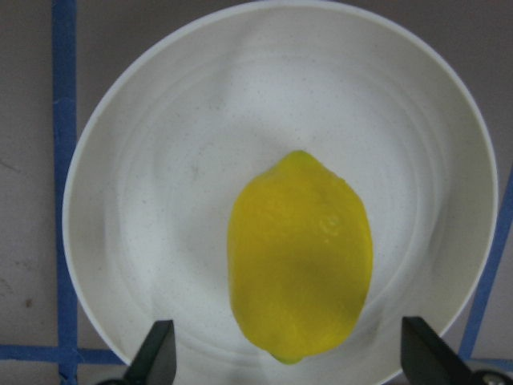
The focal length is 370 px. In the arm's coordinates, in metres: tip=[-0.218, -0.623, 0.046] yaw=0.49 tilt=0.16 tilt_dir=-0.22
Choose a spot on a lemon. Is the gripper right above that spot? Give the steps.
Lemon: at (300, 242)
Going straight down, the gripper lands at: (285, 326)
Gap right in the picture ≈ 0.003 m
Gap up in the picture ≈ 0.045 m
Picture right, in the arm's axes = (cos(yaw), sin(yaw)) = (cos(0.49), sin(0.49)) = (0.882, 0.471)
Picture up, in the arm's axes = (-sin(yaw), cos(yaw)) = (-0.471, 0.882)
Move = gap right × picture right + gap up × picture up = 0.003 × (0.882, 0.471) + 0.045 × (-0.471, 0.882) = (-0.019, 0.041) m
Goal = tip + move = (-0.218, -0.623) + (-0.019, 0.041) = (-0.237, -0.582) m
Distance to move = √((-0.019)² + 0.041²) = 0.045 m
Lined up (within 0.02 m)? 0.045 ≥ 0.02, so no
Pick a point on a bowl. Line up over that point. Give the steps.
Bowl: at (260, 80)
Going straight down, the gripper lands at: (285, 326)
Gap right in the picture ≈ -0.004 m
Gap up in the picture ≈ 0.105 m
Picture right, in the arm's axes = (cos(yaw), sin(yaw)) = (cos(0.49), sin(0.49)) = (0.882, 0.471)
Picture up, in the arm's axes = (-sin(yaw), cos(yaw)) = (-0.471, 0.882)
Move = gap right × picture right + gap up × picture up = -0.004 × (0.882, 0.471) + 0.105 × (-0.471, 0.882) = (-0.053, 0.091) m
Goal = tip + move = (-0.218, -0.623) + (-0.053, 0.091) = (-0.271, -0.532) m
Distance to move = √((-0.053)² + 0.091²) = 0.105 m
Lined up already (within 0.02 m)? 0.105 ≥ 0.02, so no
